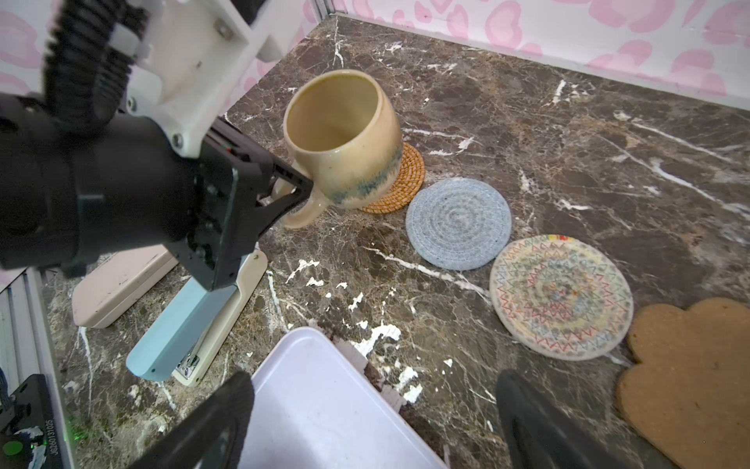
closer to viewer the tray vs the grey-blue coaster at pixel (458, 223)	The tray
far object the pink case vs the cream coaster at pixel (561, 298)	The pink case
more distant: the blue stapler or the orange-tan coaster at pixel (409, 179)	The orange-tan coaster
